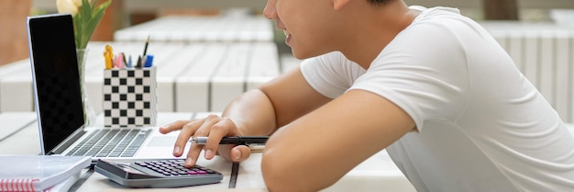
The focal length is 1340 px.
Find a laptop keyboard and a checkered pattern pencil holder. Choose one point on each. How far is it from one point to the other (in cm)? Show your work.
Laptop keyboard: pixel (111, 143), depth ≈ 230.9 cm
Checkered pattern pencil holder: pixel (129, 97), depth ≈ 250.9 cm
Gap across the image ≈ 7.9 cm
Depth gap = 250.9 - 230.9 = 20.0 cm
Straight-line distance = √(gap across the image² + depth gap²) = √(7.9² + 20.0²) = 21.5 cm
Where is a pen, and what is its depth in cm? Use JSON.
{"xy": [233, 140], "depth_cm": 211.7}
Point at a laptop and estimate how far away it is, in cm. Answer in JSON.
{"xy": [71, 104], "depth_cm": 233.6}
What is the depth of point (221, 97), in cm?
336.5
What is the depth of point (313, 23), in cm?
205.6
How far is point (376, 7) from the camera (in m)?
2.056
